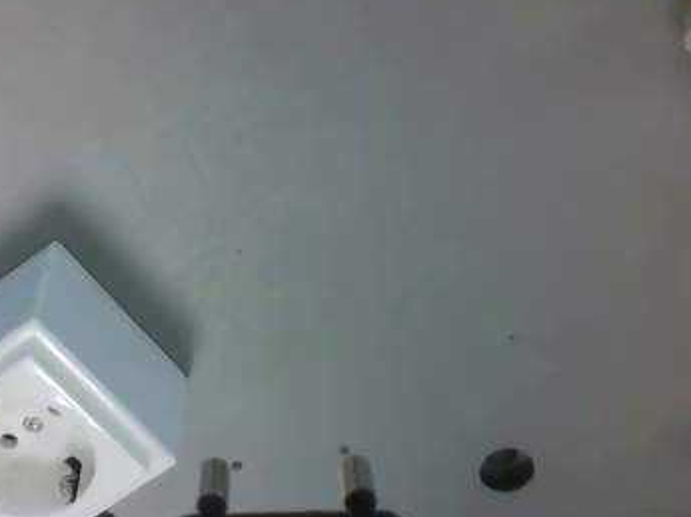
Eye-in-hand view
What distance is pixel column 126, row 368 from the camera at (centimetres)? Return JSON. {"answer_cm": 34.6}
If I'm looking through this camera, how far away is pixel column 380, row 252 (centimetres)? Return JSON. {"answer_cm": 36.6}
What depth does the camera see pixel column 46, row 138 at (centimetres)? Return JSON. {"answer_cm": 34.1}
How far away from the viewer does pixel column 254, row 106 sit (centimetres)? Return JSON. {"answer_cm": 34.2}
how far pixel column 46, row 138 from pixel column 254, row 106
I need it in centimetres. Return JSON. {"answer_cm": 5.9}
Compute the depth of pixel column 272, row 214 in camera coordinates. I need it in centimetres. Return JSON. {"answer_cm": 35.7}
